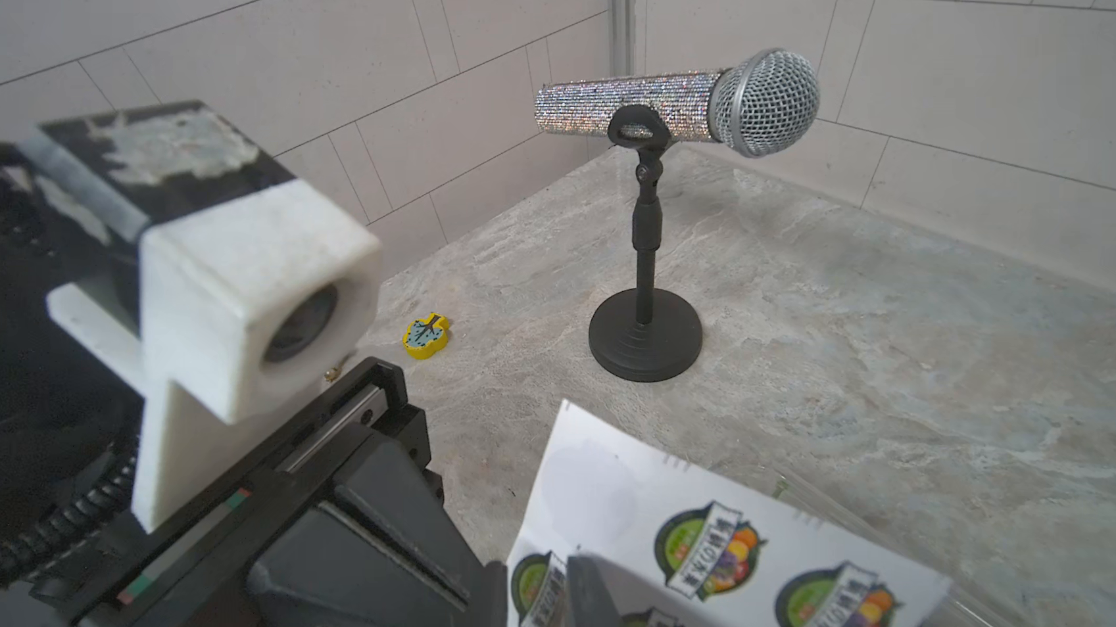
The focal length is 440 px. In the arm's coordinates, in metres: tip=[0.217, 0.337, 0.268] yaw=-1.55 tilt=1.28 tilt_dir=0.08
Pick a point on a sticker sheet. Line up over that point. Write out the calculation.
Sticker sheet: pixel (762, 604)
Where the gripper would land: (538, 579)
Offset right in the image ≈ 0.041 m
Offset up in the image ≈ -0.010 m
Image right, in the arm's axes = (cos(yaw), sin(yaw)) = (cos(-1.55), sin(-1.55)) = (0.021, -1.000)
Image up, in the arm's axes = (-sin(yaw), cos(yaw)) = (1.000, 0.021)
Move = offset right * image right + offset up * image up = 0.041 * (0.021, -1.000) + (-0.010) * (1.000, 0.021) = (-0.009, -0.041) m
Target = tip + move = (0.217, 0.337) + (-0.009, -0.041) = (0.208, 0.296) m
Length of the move = sqrt((-0.009)^2 + (-0.041)^2) = 0.042 m
Already lined up (within 0.02 m)? 0.042 >= 0.02, so no
